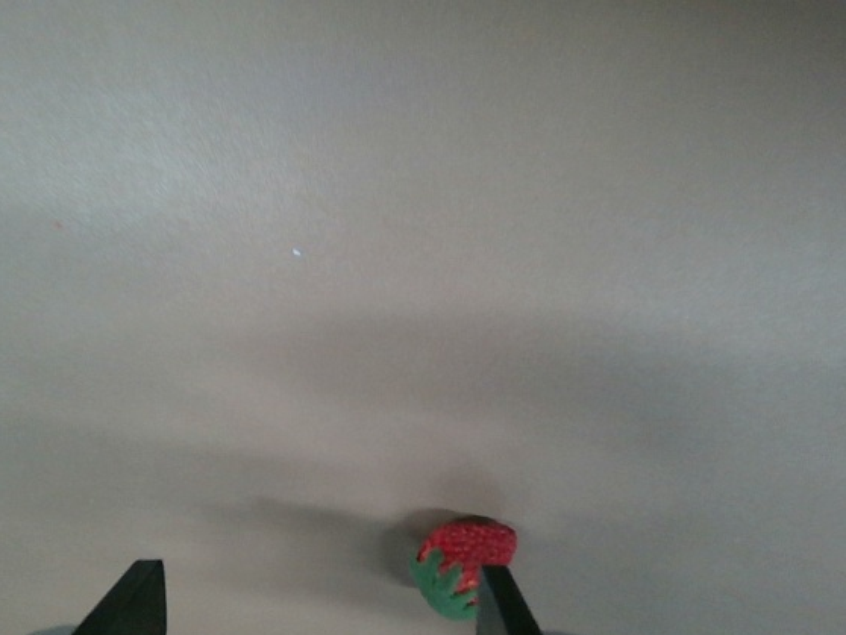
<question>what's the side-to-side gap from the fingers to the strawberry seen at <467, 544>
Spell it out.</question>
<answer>Two inches to the right</answer>
